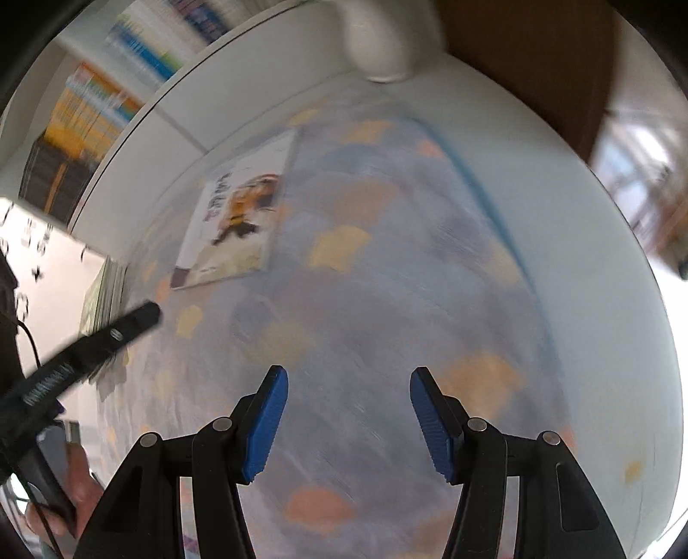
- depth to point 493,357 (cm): 14.8
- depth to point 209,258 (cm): 27.9
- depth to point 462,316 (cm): 16.2
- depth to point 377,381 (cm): 17.7
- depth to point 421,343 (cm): 17.0
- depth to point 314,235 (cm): 22.6
